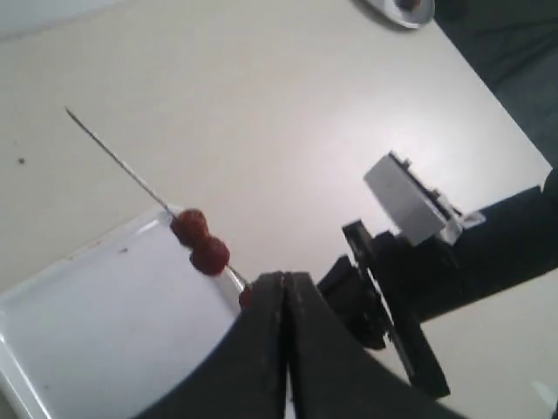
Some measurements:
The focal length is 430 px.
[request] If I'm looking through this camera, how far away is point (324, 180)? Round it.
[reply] approx. 21 inches
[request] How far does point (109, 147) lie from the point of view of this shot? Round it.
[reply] approx. 17 inches
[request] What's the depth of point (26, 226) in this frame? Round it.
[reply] approx. 14 inches
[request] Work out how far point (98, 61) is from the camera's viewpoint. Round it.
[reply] approx. 18 inches
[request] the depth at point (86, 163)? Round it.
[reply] approx. 16 inches
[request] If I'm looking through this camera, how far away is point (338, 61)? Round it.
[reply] approx. 25 inches
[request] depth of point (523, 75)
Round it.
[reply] approx. 79 inches
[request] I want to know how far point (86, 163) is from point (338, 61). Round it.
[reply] approx. 15 inches
